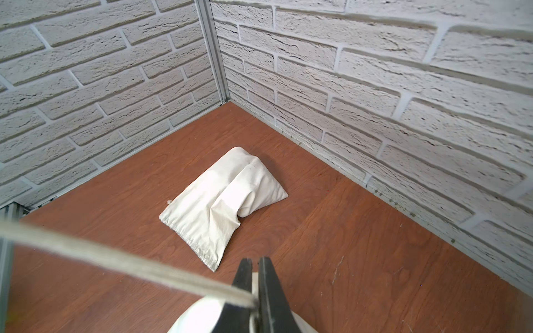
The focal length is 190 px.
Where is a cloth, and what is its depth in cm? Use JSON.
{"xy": [236, 188], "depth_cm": 38.4}
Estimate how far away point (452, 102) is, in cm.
27.7
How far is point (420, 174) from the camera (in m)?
0.36
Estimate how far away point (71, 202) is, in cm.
51.7
